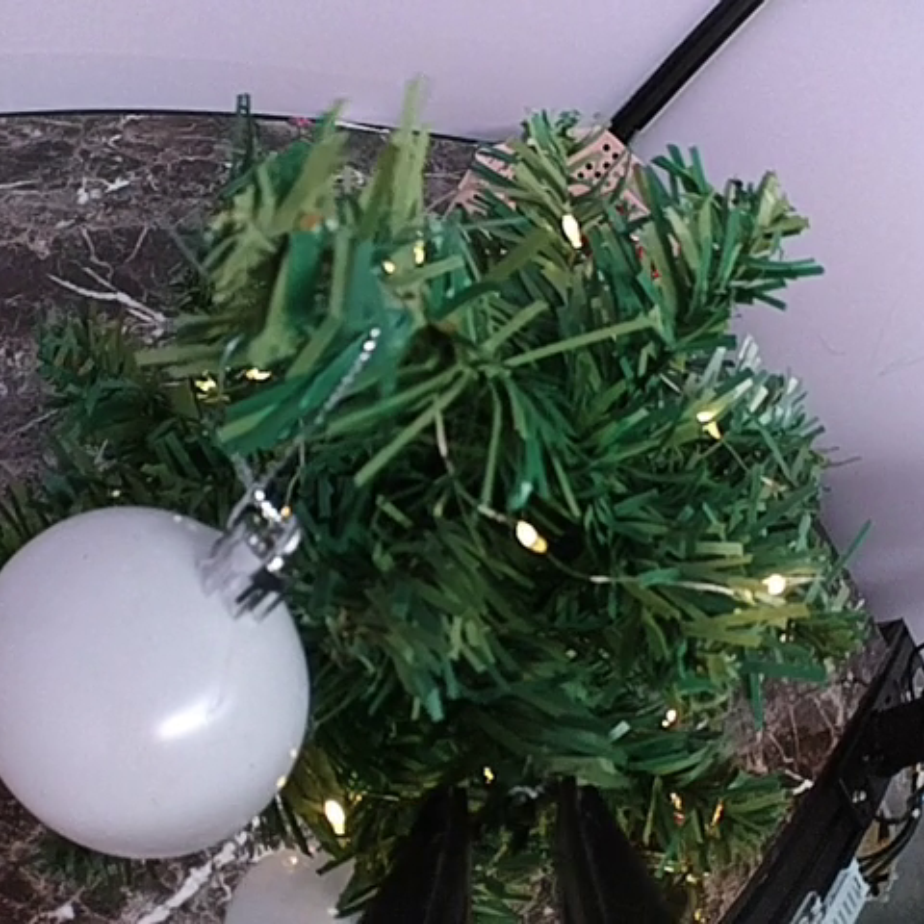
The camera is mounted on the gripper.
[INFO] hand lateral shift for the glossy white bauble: 4.2 cm to the left
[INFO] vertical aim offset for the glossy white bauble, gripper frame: 4.0 cm up
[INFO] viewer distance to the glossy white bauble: 6.3 cm
